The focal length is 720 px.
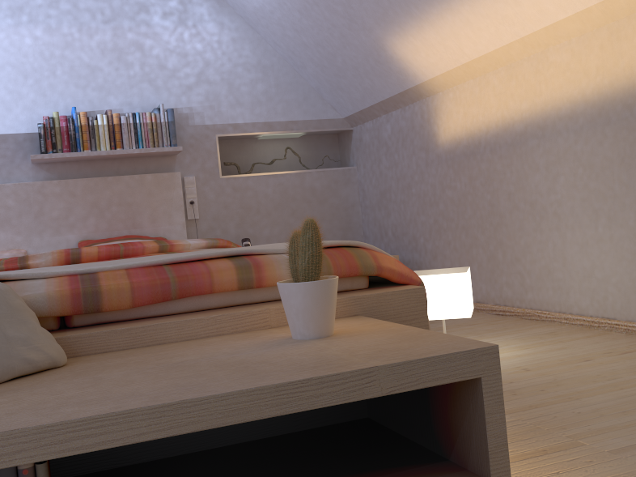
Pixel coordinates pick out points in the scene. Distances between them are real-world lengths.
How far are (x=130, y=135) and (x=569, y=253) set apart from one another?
2.73m

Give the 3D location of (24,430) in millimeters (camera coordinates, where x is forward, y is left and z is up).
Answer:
(1053, 433, -283)

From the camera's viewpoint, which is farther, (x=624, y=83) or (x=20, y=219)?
(x=20, y=219)

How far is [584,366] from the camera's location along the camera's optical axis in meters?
2.42

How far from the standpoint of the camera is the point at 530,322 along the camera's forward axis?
3.40m

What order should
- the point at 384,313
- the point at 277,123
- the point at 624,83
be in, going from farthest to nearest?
1. the point at 277,123
2. the point at 624,83
3. the point at 384,313

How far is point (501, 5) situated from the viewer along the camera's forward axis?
10.4 ft

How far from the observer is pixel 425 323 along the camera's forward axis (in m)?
2.02

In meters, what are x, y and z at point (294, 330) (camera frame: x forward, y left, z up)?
(1.63, 0.05, -0.21)

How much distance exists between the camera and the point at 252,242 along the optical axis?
196 inches

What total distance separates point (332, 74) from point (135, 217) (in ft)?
5.25

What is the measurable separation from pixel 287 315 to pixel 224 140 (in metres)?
3.74

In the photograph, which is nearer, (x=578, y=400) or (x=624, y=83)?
(x=578, y=400)

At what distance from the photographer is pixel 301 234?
64.0 inches

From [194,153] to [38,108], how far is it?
102 centimetres

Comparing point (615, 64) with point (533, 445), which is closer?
point (533, 445)

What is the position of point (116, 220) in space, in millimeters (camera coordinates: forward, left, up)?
(4555, 1283, 114)

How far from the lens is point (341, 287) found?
6.80ft

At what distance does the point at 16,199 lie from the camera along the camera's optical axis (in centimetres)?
435

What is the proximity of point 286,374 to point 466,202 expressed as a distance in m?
2.86

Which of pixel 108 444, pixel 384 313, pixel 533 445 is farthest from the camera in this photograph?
pixel 384 313

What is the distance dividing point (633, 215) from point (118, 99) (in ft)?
10.6

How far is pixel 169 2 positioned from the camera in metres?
4.80
